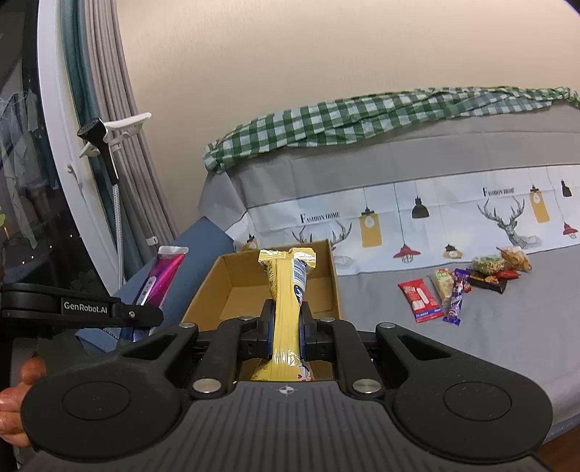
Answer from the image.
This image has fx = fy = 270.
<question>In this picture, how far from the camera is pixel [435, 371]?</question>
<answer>5.8 centimetres</answer>
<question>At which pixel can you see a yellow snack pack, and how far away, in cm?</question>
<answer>[286, 291], 12.7 centimetres</answer>
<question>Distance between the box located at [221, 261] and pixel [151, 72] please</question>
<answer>100.4 centimetres</answer>
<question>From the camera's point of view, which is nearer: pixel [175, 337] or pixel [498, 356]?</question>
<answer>pixel [175, 337]</answer>
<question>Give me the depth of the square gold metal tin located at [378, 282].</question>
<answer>no square gold metal tin in view</answer>
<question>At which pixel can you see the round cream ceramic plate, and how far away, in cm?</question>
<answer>no round cream ceramic plate in view</answer>
